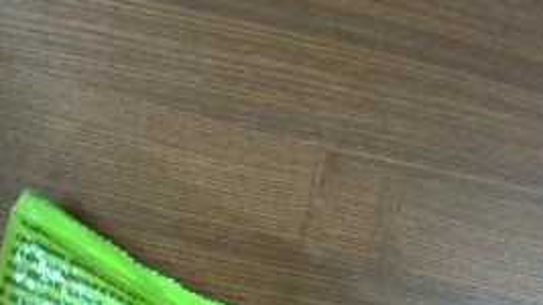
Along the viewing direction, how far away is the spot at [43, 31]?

I'd estimate 25.7 centimeters.

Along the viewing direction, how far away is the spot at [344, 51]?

I'd estimate 29.2 centimeters.

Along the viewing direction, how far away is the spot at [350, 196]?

I'd estimate 28.5 centimeters.

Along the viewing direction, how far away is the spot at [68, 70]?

I'd estimate 25.8 centimeters.

